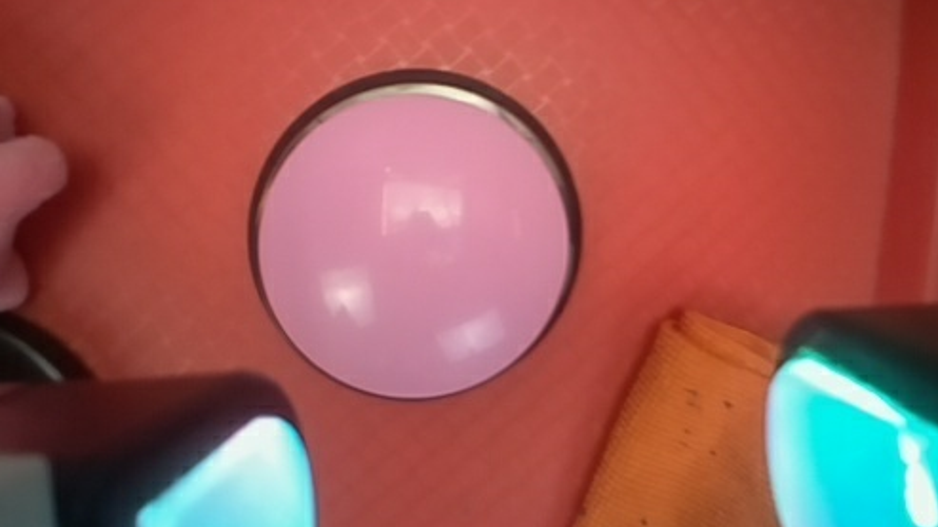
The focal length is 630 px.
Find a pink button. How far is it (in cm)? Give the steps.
Pixel: (413, 234)
Edge pixels: (299, 350), (529, 120)
Size in the image = √((529 − 299)² + (350 − 120)²) = 325 px
True size ≈ 7.7 cm
Depth = focal length × true size ÷ size in the image = 630 × 7.7 ÷ 325 = 14.9 cm
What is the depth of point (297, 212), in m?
0.143
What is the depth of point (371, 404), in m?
0.182
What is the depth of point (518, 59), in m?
0.186
